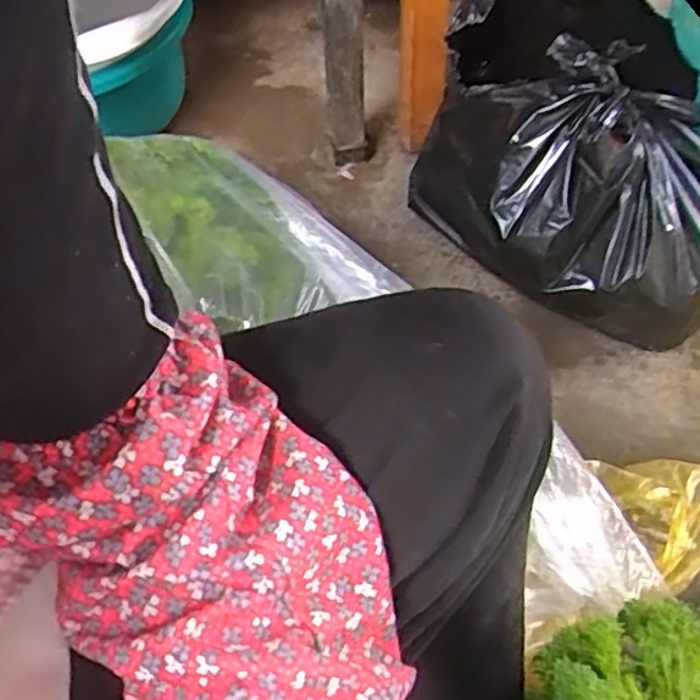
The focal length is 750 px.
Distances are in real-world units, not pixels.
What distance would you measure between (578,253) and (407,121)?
352mm

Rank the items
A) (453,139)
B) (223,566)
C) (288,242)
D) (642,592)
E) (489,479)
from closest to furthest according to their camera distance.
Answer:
(223,566), (489,479), (642,592), (288,242), (453,139)

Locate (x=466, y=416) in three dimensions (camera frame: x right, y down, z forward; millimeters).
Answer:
(53, 30, 339)

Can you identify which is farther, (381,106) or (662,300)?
(381,106)

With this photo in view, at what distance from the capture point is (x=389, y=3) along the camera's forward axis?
122.1 cm

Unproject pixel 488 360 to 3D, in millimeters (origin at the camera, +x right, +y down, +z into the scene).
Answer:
(65, 5, 346)

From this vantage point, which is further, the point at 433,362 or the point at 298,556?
the point at 433,362

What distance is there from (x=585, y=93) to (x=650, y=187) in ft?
0.35

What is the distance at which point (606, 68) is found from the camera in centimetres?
65.6

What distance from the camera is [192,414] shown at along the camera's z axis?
28.4 cm

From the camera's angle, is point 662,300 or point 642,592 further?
point 662,300

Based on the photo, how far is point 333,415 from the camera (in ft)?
1.12

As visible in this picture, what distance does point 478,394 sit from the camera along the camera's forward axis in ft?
1.12

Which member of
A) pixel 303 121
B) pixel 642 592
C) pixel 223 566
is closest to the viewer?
pixel 223 566

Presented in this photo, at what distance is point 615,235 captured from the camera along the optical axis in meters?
0.70

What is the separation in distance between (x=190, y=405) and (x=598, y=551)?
0.45 m

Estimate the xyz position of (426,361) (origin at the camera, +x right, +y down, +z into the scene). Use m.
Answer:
(0.036, 0.005, 0.349)

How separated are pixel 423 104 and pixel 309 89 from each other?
0.20 meters

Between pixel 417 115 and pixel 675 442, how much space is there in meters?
0.49

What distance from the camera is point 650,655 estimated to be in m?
0.53

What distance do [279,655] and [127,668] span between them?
5.7 centimetres

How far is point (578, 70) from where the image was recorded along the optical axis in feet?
2.21

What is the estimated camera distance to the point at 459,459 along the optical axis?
33.4 cm
